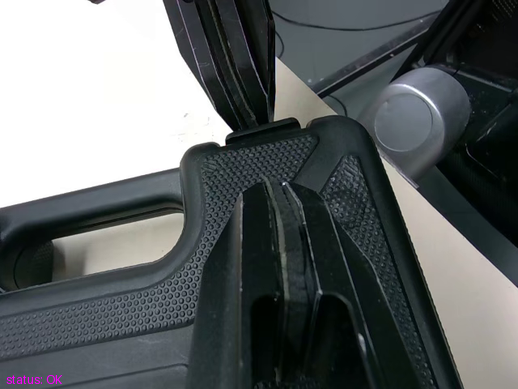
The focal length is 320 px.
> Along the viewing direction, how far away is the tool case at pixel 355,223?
0.099m
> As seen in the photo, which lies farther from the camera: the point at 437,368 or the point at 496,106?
the point at 496,106
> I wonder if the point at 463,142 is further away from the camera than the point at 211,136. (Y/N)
Y
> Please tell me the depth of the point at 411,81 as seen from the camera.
0.309m
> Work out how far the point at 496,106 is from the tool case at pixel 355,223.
0.306m
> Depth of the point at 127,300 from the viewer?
0.094m
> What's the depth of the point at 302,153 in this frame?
0.110m
